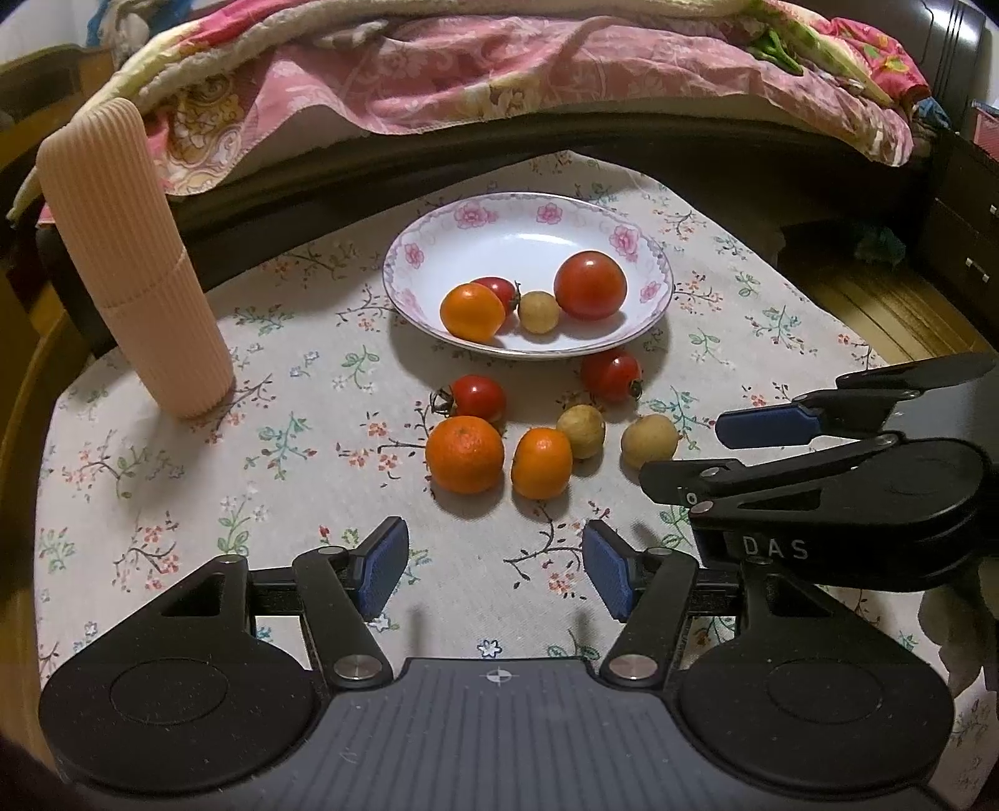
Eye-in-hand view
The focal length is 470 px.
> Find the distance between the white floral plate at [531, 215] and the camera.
338 millimetres
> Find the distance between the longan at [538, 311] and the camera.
266 millimetres
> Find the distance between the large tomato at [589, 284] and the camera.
257 millimetres
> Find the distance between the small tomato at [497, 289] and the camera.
268 millimetres
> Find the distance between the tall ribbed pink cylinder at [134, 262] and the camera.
161 millimetres
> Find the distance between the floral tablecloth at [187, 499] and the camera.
211 millimetres
